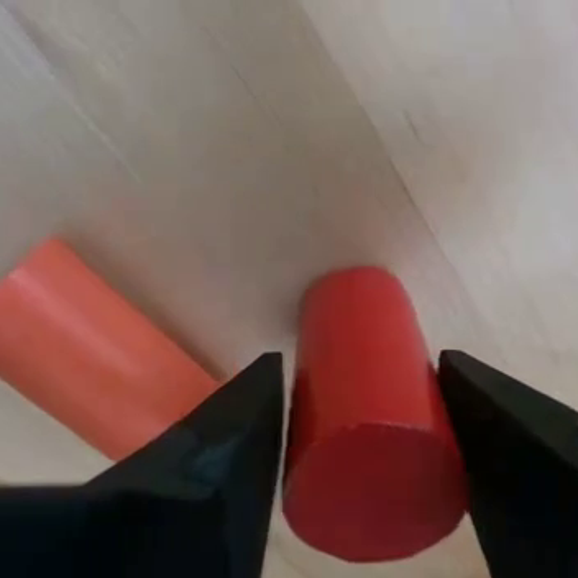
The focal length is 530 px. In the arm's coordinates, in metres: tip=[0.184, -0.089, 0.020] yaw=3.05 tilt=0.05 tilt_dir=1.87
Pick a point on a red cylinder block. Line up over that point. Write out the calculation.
Red cylinder block: pixel (370, 409)
Spot straight below the gripper: (360, 386)
Offset right in the image: about -0.002 m
Offset up in the image: about 0.012 m (as if seen from straight overhead; perspective puts the point's pixel below the landing spot)
Image right, in the arm's axes = (cos(yaw), sin(yaw)) = (cos(3.05), sin(3.05)) = (-0.996, 0.091)
Image up, in the arm's axes = (-sin(yaw), cos(yaw)) = (-0.091, -0.996)
Move = offset right * image right + offset up * image up = -0.002 * (-0.996, 0.091) + 0.012 * (-0.091, -0.996) = (0.001, -0.012) m
Target = tip + move = (0.184, -0.089) + (0.001, -0.012) = (0.185, -0.101) m
Distance to move = sqrt(0.001^2 + (-0.012)^2) = 0.012 m
Lined up to begin with (within 0.02 m)? 0.012 < 0.02, so yes
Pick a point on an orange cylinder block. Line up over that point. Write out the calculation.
Orange cylinder block: pixel (79, 355)
Spot straight below the gripper: (360, 386)
Offset right in the image: about -0.058 m
Offset up in the image: about 0.006 m
Image right, in the arm's axes = (cos(yaw), sin(yaw)) = (cos(3.05), sin(3.05)) = (-0.996, 0.091)
Image up, in the arm's axes = (-sin(yaw), cos(yaw)) = (-0.091, -0.996)
Move = offset right * image right + offset up * image up = -0.058 * (-0.996, 0.091) + 0.006 * (-0.091, -0.996) = (0.057, -0.011) m
Target = tip + move = (0.184, -0.089) + (0.057, -0.011) = (0.241, -0.100) m
Distance to move = sqrt(0.057^2 + (-0.011)^2) = 0.058 m
Lined up to begin with (within 0.02 m)? 0.058 >= 0.02, so no
